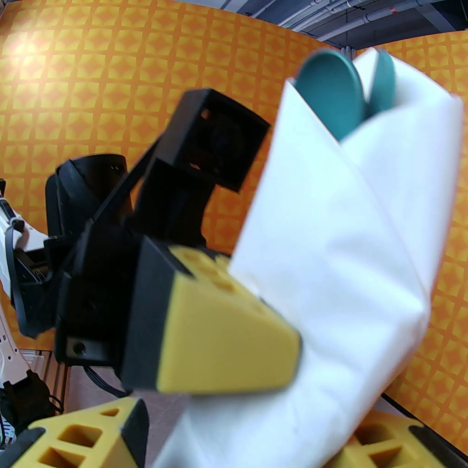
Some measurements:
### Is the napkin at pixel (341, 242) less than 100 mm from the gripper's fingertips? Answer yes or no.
Yes

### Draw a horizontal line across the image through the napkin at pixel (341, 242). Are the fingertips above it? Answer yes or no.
No

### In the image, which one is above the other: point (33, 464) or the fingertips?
The fingertips

